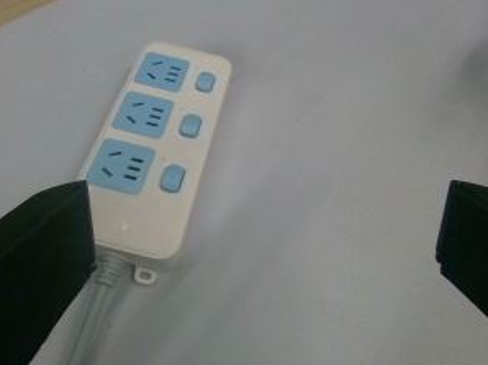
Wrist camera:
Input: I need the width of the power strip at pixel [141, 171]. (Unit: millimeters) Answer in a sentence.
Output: The breadth of the power strip at pixel [141, 171] is about 70 mm.
